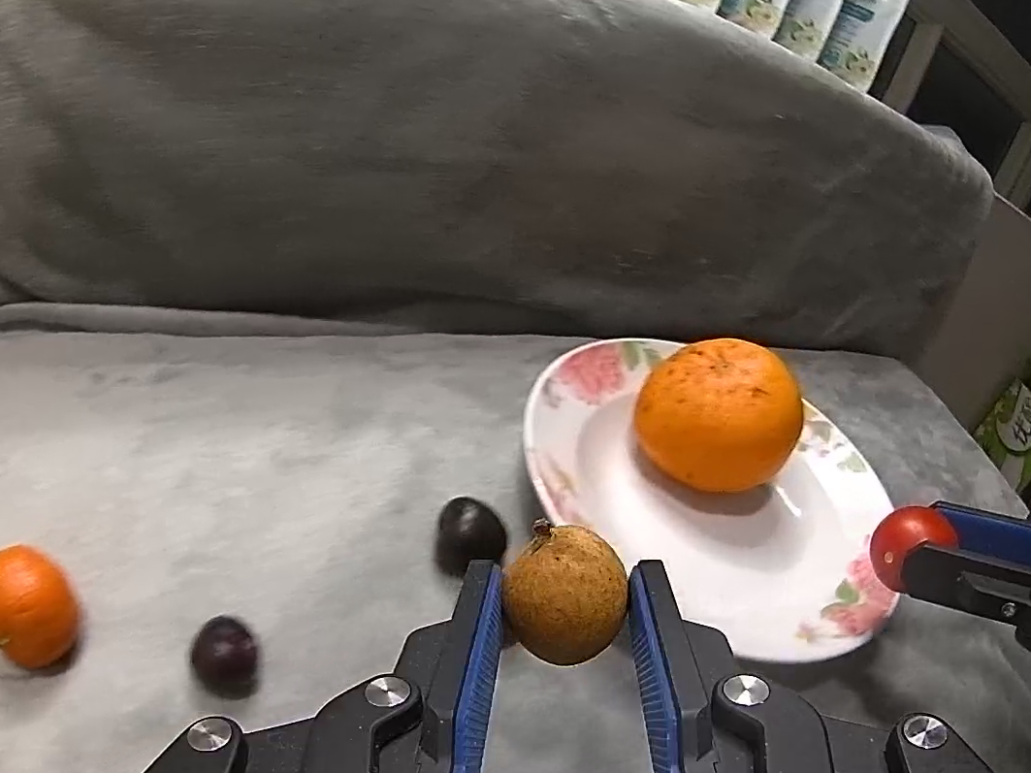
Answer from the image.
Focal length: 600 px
What's the brown fruit located at x=564, y=587's width?
(A) 5.1 centimetres
(B) 21.5 centimetres
(C) 2.5 centimetres
(D) 10.5 centimetres
C

Tell me how wide the smooth large orange located at x=721, y=412 is.
(A) 11.5 centimetres
(B) 6.8 centimetres
B

Who is nearer to the camera, the plate located at x=769, y=565 or the grey cushion located at x=273, y=482?
(A) the plate
(B) the grey cushion
B

what is distance of the smooth large orange located at x=721, y=412 to the camera
(A) 11.3 centimetres
(B) 23.0 centimetres
(C) 5.6 centimetres
B

